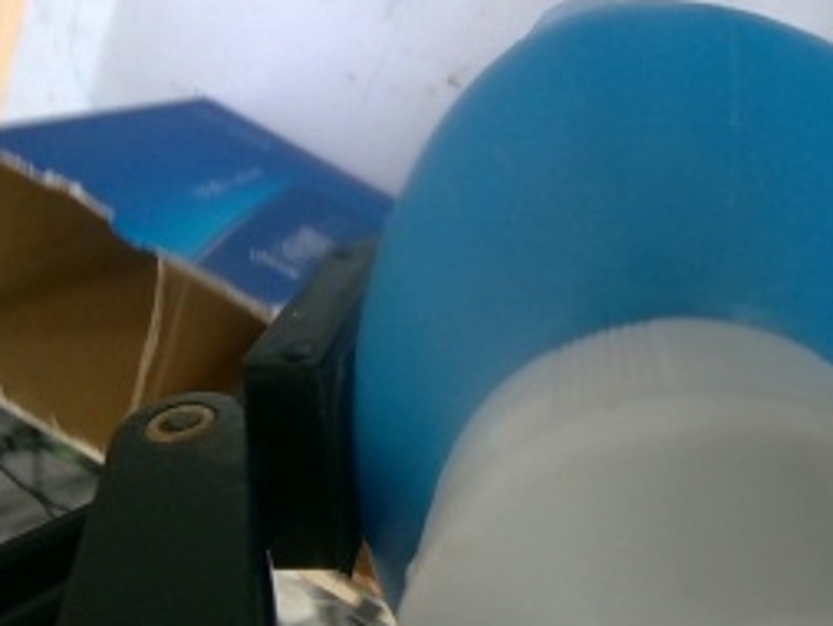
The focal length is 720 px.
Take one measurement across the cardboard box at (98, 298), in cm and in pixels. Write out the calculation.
Actual size ~ 18.1 cm
Edges: (31, 421), (205, 103)
Size in the image = sqrt((205 - 31)**2 + (421 - 103)**2) = 362 px
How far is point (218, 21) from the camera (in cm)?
39.9
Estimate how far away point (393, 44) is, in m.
0.39
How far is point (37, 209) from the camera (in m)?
0.33
